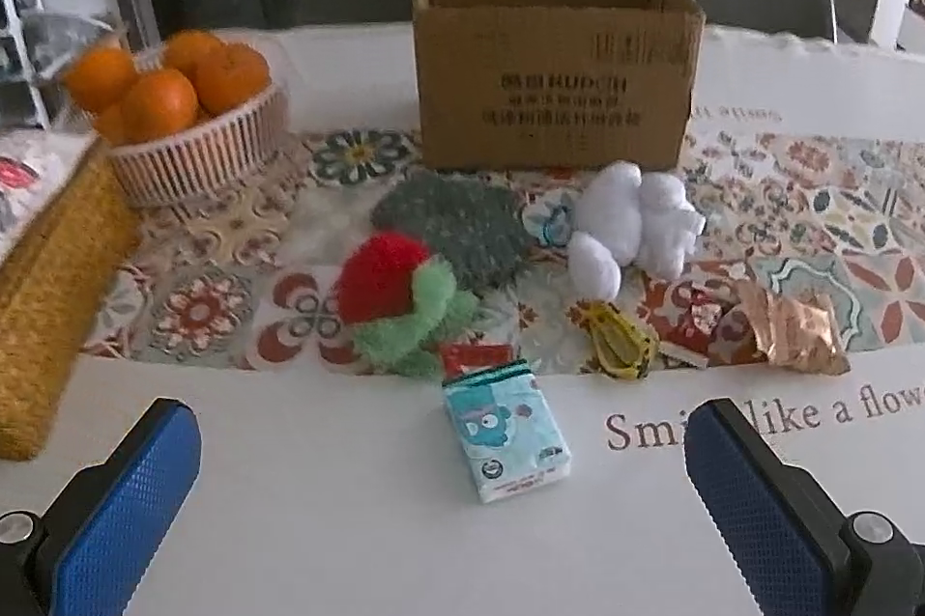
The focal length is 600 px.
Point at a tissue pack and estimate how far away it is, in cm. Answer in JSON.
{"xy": [515, 448], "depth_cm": 29.7}
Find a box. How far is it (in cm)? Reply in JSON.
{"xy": [542, 65], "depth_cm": 45.2}
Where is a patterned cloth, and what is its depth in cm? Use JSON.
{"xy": [923, 243], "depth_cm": 42.5}
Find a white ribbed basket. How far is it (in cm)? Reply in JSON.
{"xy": [198, 160], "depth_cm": 49.3}
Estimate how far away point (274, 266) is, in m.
0.45
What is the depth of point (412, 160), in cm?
54.9
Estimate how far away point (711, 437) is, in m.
0.10
